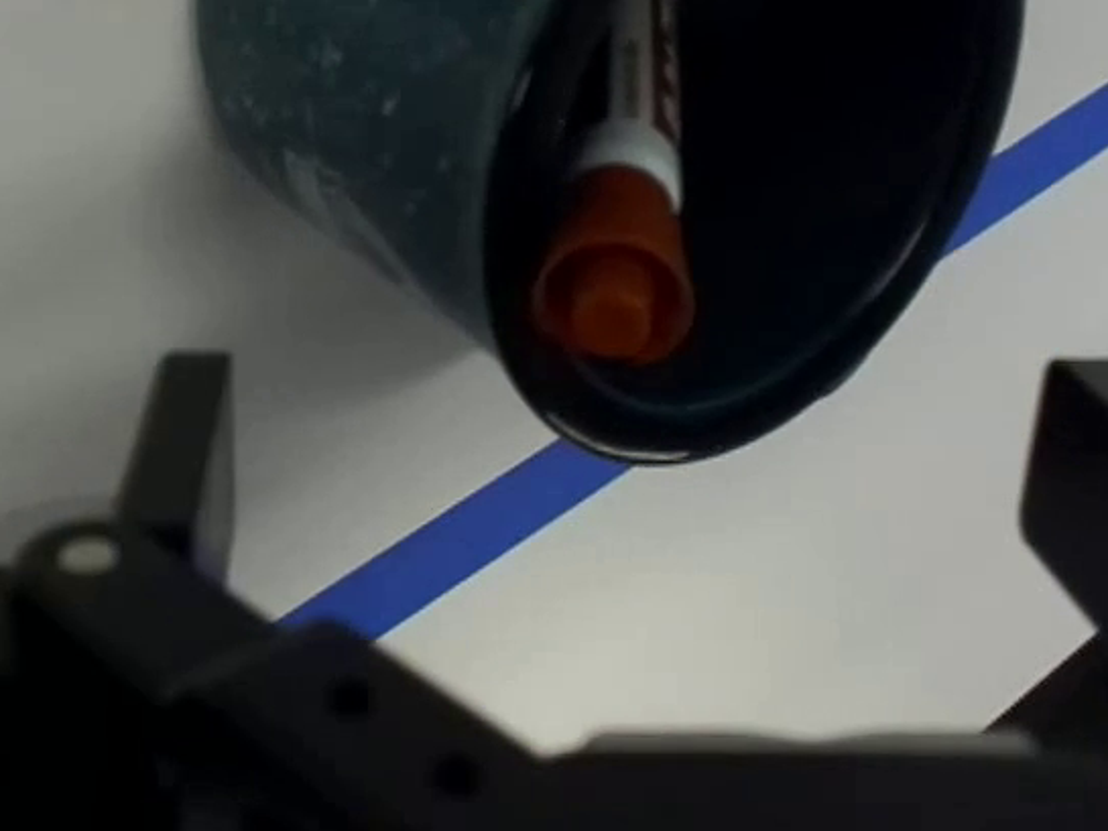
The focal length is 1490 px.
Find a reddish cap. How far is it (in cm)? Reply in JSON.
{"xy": [610, 287], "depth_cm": 18.0}
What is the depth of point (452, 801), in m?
0.083
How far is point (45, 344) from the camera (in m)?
0.260
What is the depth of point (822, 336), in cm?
22.4
